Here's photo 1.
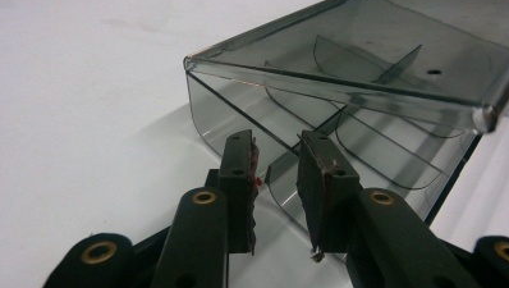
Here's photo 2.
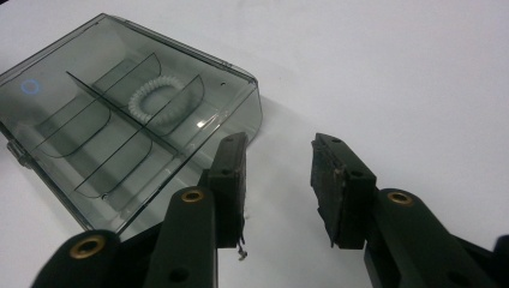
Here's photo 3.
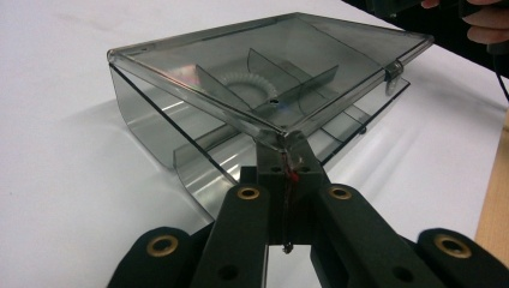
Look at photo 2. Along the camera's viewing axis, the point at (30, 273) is 16.9 cm out.
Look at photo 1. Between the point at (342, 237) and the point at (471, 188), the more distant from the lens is the point at (471, 188).
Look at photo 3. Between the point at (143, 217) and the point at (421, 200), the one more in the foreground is the point at (143, 217).
